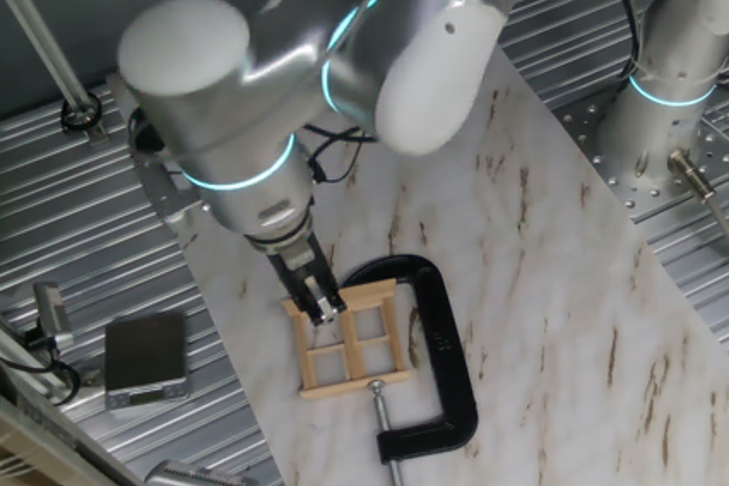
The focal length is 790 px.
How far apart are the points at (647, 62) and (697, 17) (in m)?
0.11
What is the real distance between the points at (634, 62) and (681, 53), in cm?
9.0
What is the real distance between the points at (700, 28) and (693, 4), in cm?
3.6
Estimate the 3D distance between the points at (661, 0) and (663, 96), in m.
0.13
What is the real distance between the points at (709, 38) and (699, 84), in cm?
8.6
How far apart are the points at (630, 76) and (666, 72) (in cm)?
7.2
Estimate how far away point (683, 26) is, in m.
0.96
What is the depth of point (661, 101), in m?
1.08
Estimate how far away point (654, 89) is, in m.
1.06
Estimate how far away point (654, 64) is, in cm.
103.2
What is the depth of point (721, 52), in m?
1.01
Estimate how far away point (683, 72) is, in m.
1.02
